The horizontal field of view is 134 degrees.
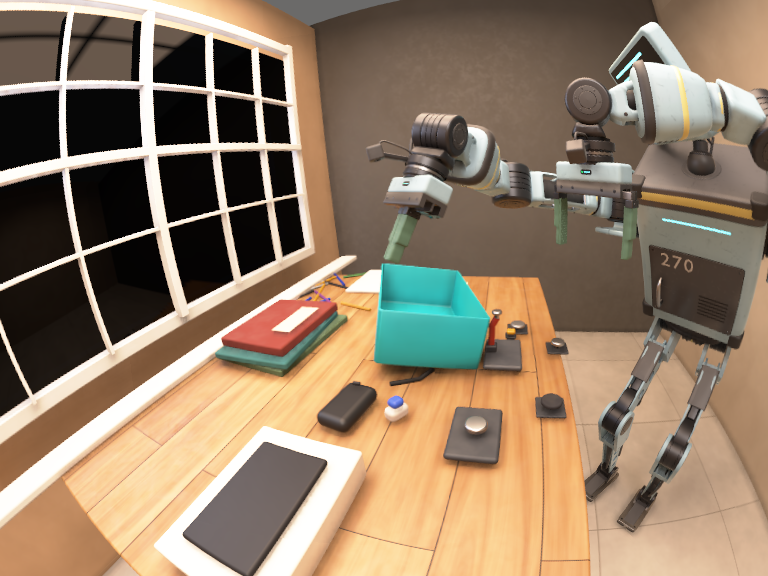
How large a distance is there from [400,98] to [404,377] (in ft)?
6.455

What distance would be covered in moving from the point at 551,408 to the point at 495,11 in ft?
7.679

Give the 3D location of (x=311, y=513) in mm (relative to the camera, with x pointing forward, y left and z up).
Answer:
(341, 92, -286)

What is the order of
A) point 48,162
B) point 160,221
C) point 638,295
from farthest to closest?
1. point 638,295
2. point 160,221
3. point 48,162

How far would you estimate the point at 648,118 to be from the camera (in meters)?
0.275

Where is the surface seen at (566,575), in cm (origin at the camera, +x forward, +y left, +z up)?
(24.4, -22.2, -35.0)

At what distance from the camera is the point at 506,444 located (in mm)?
488

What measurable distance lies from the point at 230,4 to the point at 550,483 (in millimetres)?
2281

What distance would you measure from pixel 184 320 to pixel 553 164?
7.160 ft

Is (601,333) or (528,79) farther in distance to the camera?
(601,333)

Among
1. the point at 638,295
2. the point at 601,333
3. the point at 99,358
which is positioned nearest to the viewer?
the point at 99,358

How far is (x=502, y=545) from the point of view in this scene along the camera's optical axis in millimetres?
313

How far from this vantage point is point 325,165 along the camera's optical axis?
2308mm

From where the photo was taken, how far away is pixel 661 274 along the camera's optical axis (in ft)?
2.050

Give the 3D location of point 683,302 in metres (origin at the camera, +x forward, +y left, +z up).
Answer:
(0.602, -0.780, -0.038)

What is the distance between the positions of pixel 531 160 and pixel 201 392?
2121 millimetres

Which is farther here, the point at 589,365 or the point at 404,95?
the point at 404,95

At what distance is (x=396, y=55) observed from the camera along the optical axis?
1878 millimetres

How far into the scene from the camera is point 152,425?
1.881 ft

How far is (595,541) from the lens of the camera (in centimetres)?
73.4

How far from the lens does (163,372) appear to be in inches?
29.48

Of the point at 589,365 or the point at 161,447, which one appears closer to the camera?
the point at 161,447

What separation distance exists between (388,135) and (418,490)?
2.171 metres
